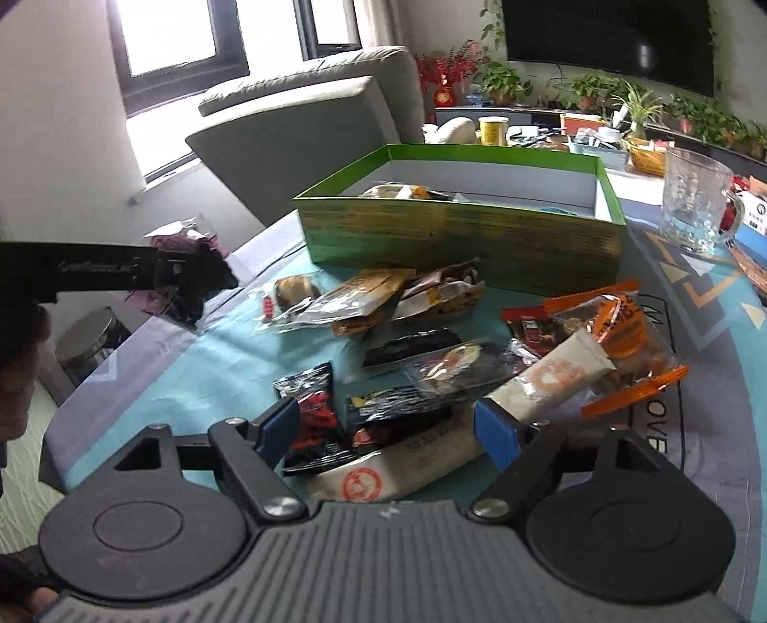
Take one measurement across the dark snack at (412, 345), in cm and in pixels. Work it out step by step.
True span ≈ 5.9 cm
Edge pixels: (364, 358), (455, 334)
Span in pixels = √((455 - 364)² + (358 - 334)²) = 94 px
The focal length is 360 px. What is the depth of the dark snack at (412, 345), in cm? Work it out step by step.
Distance from the camera = focal length × true span / span in pixels = 360 × 5.9 / 94 = 22.6 cm
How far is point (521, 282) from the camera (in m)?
0.260
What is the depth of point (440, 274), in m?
0.239
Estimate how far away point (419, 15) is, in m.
1.918
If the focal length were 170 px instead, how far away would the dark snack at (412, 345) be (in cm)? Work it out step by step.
Distance from the camera = focal length × true span / span in pixels = 170 × 5.9 / 94 = 10.7 cm
